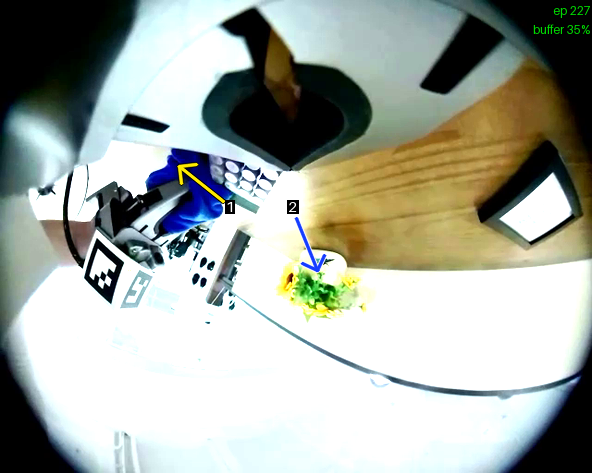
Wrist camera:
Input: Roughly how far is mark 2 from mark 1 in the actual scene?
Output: 28.5 cm
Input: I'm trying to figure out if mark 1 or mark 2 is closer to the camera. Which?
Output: Mark 1
